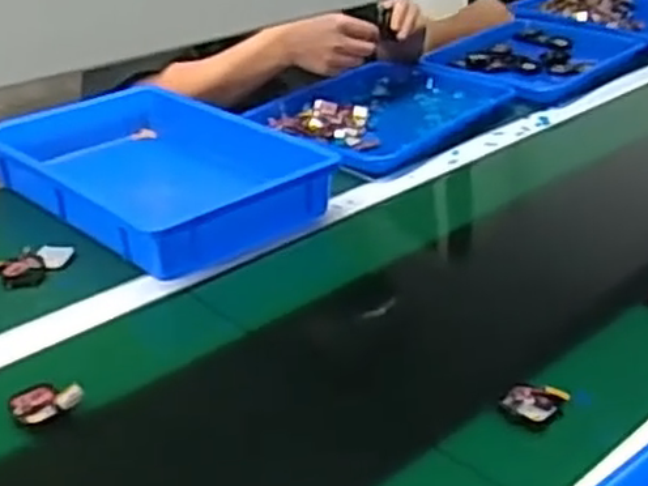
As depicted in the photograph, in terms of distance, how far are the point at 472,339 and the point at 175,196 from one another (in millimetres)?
1365

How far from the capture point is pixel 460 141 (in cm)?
111.9

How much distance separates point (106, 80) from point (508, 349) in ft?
4.45

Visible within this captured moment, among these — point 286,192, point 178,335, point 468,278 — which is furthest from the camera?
point 468,278

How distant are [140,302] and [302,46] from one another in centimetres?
45.4

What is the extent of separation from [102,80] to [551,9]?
2.633 feet

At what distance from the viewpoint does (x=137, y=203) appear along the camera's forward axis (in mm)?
1191

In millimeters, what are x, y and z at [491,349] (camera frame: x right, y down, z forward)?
(433, 275, 2298)

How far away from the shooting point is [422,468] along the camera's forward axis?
2.110 feet

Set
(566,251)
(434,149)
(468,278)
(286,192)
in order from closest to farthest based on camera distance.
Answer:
1. (286,192)
2. (434,149)
3. (566,251)
4. (468,278)

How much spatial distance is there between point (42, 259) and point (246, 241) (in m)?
0.20

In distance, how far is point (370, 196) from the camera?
39.15 inches

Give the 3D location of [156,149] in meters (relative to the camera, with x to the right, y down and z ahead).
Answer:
(-0.217, -0.121, 1.165)

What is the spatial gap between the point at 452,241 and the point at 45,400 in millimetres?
1870

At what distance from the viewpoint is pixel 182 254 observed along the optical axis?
2.721 ft

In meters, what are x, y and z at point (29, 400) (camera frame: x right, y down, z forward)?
(-0.220, 0.118, 0.678)

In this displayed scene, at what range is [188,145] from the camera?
1151 millimetres

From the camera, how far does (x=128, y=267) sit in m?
0.86

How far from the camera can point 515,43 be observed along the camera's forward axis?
1.45 metres

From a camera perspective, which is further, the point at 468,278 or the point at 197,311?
the point at 468,278

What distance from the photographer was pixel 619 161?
1.86 meters

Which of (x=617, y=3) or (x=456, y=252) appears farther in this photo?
(x=456, y=252)
